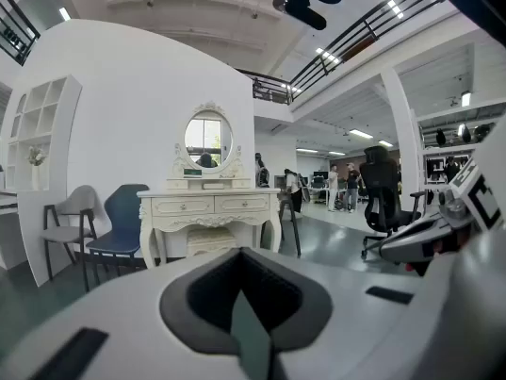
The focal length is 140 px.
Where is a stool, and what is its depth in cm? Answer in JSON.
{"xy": [206, 240], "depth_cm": 95.4}
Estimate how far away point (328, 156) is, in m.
5.290
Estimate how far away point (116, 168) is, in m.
1.045
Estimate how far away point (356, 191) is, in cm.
398.8
